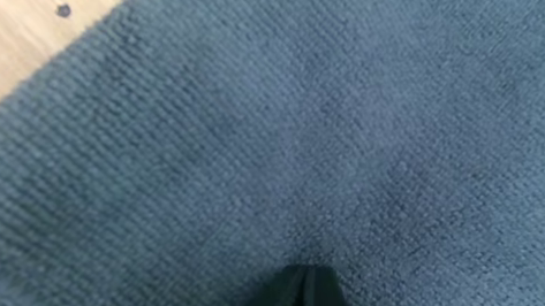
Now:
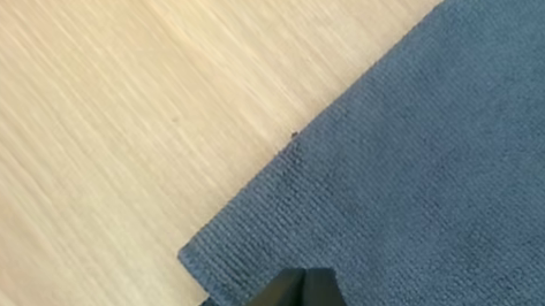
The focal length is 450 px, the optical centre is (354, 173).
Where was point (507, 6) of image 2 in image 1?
out of view
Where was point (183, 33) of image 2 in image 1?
out of view
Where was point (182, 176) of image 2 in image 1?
out of view
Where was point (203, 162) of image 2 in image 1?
out of view
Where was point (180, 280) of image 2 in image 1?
out of view
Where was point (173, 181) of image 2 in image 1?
out of view
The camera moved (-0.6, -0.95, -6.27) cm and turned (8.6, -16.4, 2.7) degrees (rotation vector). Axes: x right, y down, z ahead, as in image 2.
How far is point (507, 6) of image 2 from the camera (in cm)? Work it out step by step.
Same point in image 1: out of view, so can't triangulate
Depth by eye ≈ 19.1 cm
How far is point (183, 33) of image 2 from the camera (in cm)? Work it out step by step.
Same point in image 1: out of view, so can't triangulate
Depth by eye ≈ 19.0 cm
